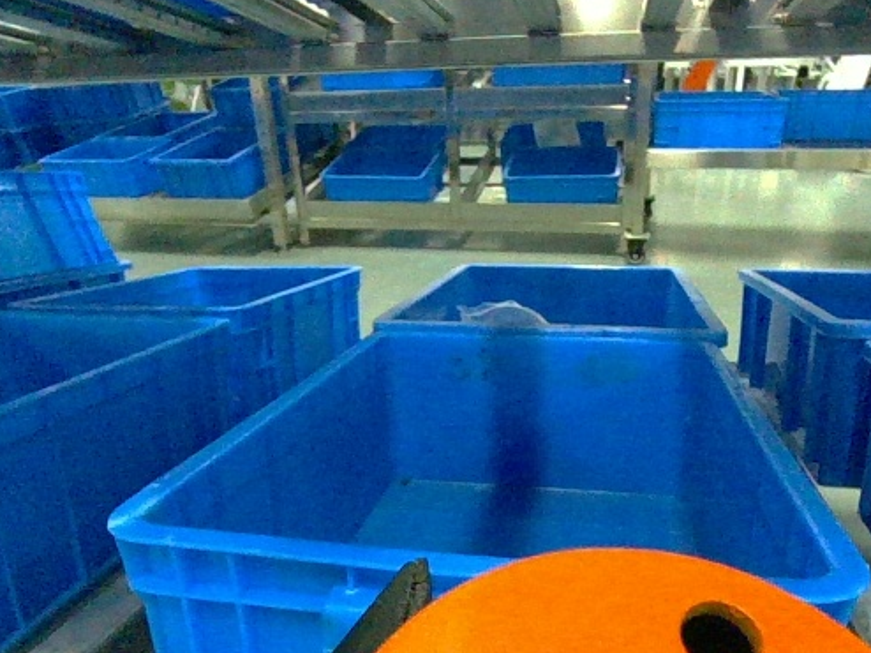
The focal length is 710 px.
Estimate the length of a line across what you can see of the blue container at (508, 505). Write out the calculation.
Physical span ~ 36.1 cm
Endpoints: (146, 607), (772, 431)
Span in pixels = sqrt((772 - 146)**2 + (607 - 431)**2) = 650 px
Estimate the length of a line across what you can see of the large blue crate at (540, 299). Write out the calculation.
Physical span ~ 34.4 cm
Endpoints: (418, 294), (708, 308)
Span in pixels = sqrt((708 - 418)**2 + (308 - 294)**2) = 290 px
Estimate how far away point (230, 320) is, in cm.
77.6
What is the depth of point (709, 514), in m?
0.550
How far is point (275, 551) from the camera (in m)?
0.290
